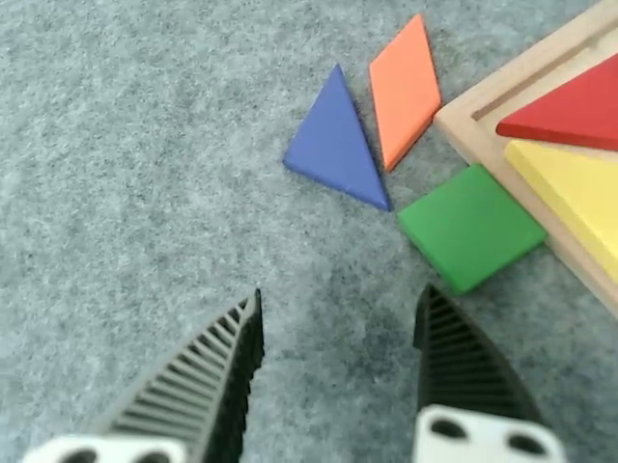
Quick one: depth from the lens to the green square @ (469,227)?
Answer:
15.1 cm.
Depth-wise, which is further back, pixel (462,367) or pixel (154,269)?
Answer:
Pixel (154,269).
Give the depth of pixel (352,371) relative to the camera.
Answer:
15.1 cm.
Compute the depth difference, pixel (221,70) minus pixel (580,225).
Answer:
6.6 cm.
